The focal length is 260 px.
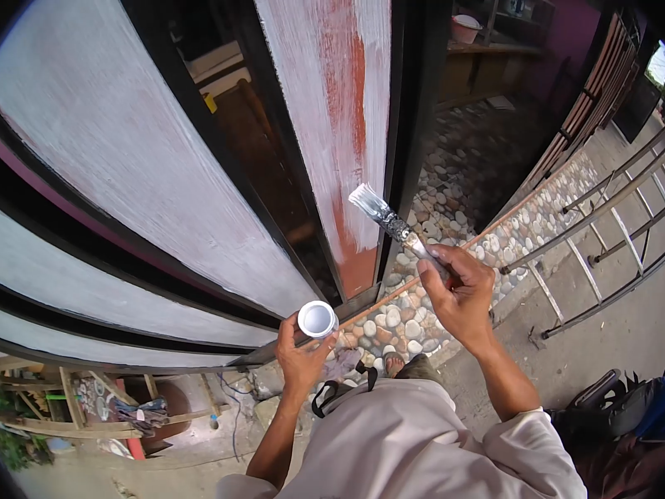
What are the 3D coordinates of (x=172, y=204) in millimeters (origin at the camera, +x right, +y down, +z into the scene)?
(-137, -40, 186)

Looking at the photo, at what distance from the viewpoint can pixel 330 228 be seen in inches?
14.69

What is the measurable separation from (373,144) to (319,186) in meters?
0.075

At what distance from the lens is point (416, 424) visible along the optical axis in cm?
29.0

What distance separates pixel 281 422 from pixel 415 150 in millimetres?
450

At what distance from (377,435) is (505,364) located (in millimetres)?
194

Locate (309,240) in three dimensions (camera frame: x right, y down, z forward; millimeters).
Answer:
(-45, -18, 496)

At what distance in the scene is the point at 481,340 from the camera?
0.237 meters

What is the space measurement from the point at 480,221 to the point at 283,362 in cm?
144.8

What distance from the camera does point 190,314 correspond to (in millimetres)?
368

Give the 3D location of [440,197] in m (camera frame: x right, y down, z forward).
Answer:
(0.679, -0.328, 1.491)

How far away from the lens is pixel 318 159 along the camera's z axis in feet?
0.791

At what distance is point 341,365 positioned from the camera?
3.967ft

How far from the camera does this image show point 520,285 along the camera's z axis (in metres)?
1.284

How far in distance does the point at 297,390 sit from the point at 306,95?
1.266 feet

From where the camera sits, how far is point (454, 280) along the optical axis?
0.263 meters

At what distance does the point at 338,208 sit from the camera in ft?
1.099
